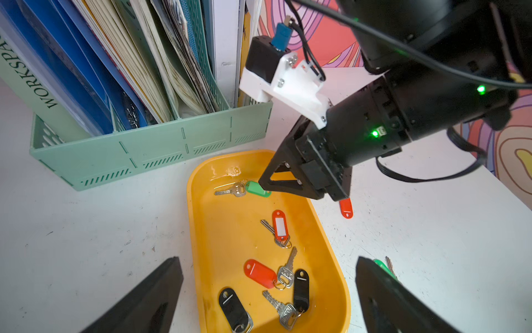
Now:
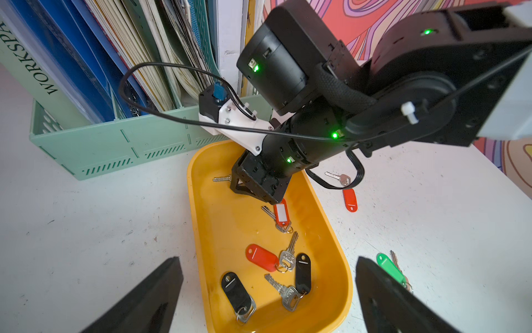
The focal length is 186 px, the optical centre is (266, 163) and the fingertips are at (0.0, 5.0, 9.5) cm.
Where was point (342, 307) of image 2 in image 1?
[341, 326]
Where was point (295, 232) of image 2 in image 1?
[293, 247]
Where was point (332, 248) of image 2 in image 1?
[329, 262]
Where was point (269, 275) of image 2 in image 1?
[267, 291]
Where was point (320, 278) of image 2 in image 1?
[318, 295]
